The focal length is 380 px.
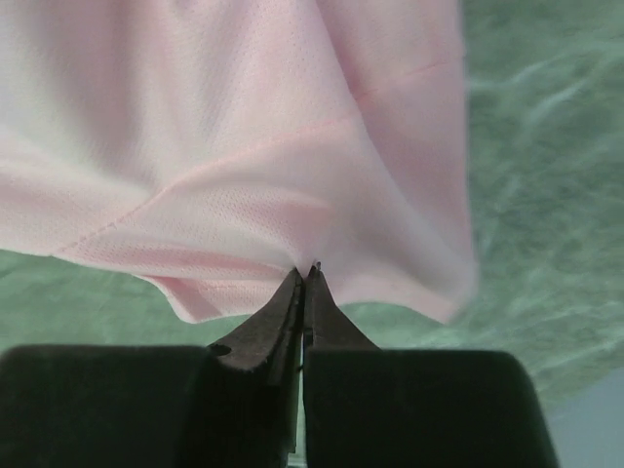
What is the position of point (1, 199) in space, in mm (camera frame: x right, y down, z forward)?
(-110, -11, 131)

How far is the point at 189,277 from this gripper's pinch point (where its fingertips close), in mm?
47

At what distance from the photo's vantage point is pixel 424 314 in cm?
19.8

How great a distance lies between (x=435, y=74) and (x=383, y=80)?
0.052 feet

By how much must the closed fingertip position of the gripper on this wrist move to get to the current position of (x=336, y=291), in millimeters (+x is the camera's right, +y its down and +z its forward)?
(13, 8, 25)

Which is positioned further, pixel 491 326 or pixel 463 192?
pixel 491 326

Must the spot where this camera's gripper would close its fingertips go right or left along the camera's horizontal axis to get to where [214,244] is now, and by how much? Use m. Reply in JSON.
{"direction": "left", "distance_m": 0.035}

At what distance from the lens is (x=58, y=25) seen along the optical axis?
0.325 ft

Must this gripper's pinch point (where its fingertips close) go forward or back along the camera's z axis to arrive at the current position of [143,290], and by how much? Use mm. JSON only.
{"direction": "forward", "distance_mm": 23}

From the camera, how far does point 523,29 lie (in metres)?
0.111

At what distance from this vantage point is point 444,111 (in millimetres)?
124

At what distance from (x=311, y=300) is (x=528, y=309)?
0.487 feet

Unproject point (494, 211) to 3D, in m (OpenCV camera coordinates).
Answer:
(0.071, -0.009, 0.156)

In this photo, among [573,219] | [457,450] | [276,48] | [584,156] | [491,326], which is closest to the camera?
[457,450]

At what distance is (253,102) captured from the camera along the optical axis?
0.115 m

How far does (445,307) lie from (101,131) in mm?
166

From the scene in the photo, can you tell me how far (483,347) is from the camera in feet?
0.734

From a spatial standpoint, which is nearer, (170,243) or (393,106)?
(393,106)

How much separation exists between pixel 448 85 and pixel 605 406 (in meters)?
0.288

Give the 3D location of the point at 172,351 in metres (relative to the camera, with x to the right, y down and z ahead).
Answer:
(-0.013, 0.011, 0.034)

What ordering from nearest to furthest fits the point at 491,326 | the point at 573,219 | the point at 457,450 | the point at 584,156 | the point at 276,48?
1. the point at 457,450
2. the point at 276,48
3. the point at 584,156
4. the point at 573,219
5. the point at 491,326

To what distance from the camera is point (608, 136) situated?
0.136 m

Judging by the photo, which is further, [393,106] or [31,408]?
[393,106]

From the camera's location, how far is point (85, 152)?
0.122m

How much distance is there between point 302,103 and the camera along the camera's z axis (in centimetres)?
11.5

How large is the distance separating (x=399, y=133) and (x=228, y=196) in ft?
0.204

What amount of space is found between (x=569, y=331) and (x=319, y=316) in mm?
193
